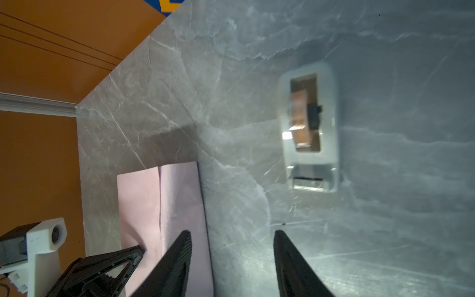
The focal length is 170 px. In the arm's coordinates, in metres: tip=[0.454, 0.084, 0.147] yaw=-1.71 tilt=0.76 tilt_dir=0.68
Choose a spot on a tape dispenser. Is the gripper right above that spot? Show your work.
Tape dispenser: at (308, 128)
Spot straight below the gripper: (292, 189)
Offset right in the picture: about 0.028 m
Offset up in the picture: about 0.064 m
Picture right, in the arm's axes = (cos(yaw), sin(yaw)) = (cos(-1.71), sin(-1.71)) = (-0.139, -0.990)
Picture up, in the arm's axes = (-sin(yaw), cos(yaw)) = (0.990, -0.139)
Move = offset right * picture right + offset up * picture up = 0.028 * (-0.139, -0.990) + 0.064 * (0.990, -0.139) = (0.059, -0.037) m
Target = tip + move = (0.454, 0.084) + (0.059, -0.037) = (0.513, 0.047) m
Length of the move = sqrt(0.059^2 + (-0.037)^2) = 0.070 m
Lined up (within 0.02 m)? 0.070 >= 0.02, so no
